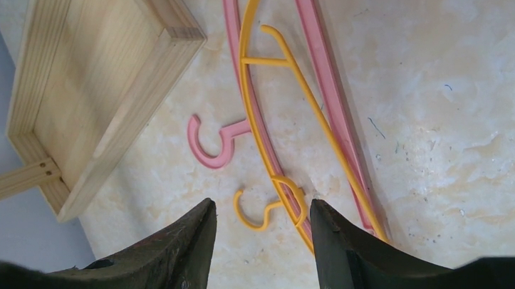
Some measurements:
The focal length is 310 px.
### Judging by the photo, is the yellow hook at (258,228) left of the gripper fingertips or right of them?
left

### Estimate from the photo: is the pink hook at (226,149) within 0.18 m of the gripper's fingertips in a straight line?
no

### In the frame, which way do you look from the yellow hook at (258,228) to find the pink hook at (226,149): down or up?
up

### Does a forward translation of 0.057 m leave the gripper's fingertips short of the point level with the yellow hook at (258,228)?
yes

